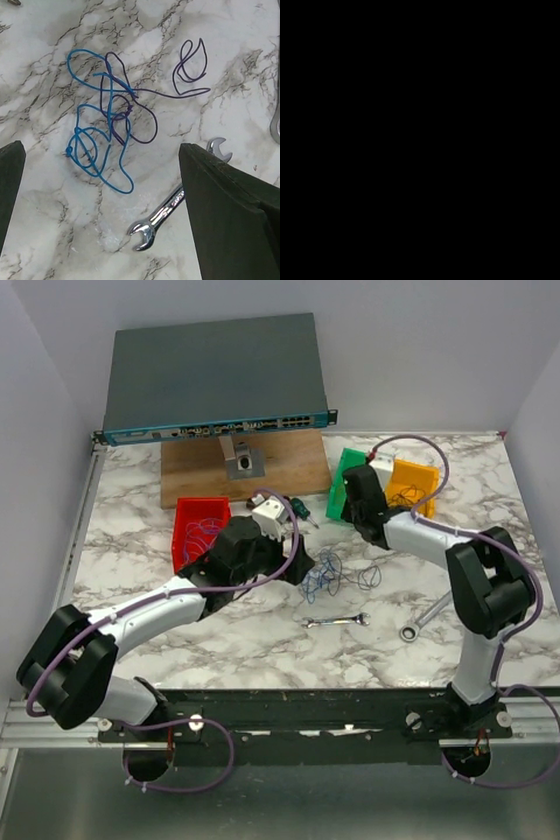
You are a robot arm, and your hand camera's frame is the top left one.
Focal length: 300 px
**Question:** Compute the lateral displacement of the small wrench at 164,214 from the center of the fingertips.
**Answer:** About 5.3 cm to the right.

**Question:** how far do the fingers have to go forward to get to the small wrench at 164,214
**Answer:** Roughly 2.9 cm ahead of the tips.

